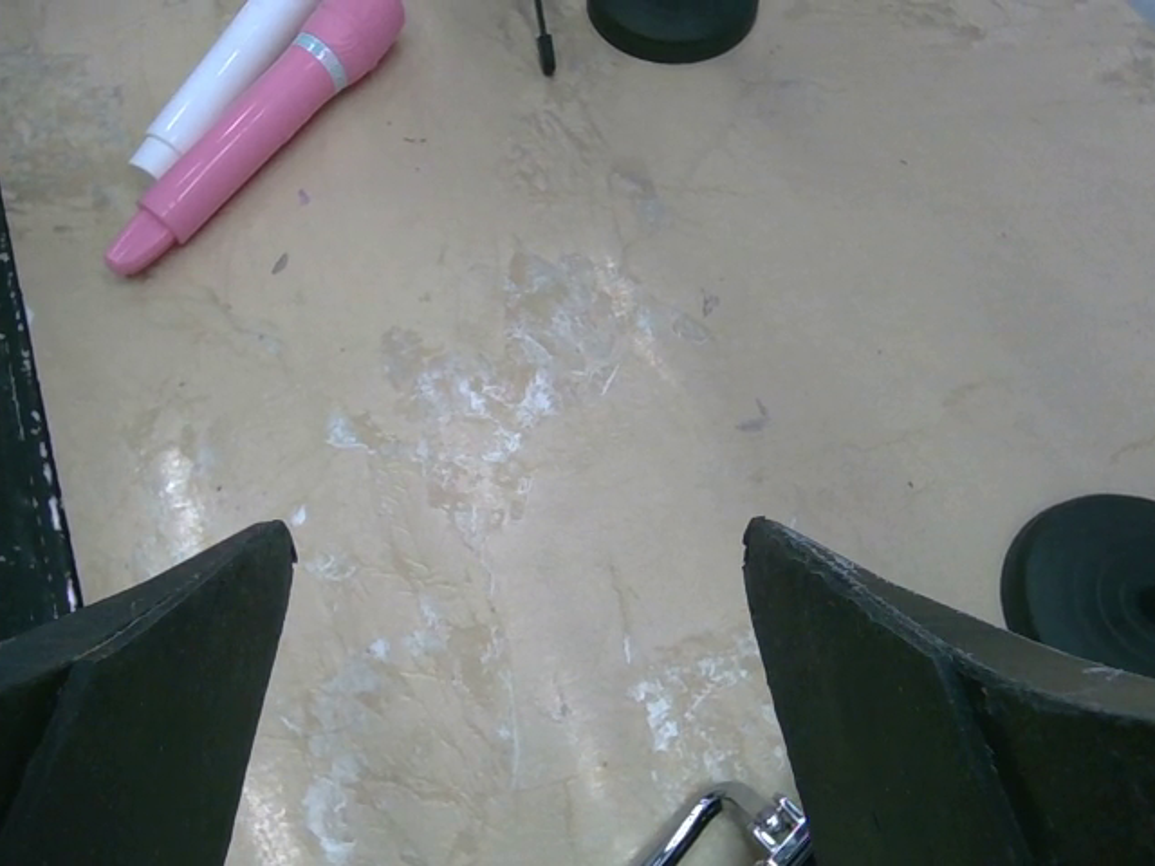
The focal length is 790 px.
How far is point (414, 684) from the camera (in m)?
0.350
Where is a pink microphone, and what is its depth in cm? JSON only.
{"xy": [345, 40], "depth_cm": 45.6}
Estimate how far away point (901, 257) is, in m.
0.430
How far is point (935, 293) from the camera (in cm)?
42.0
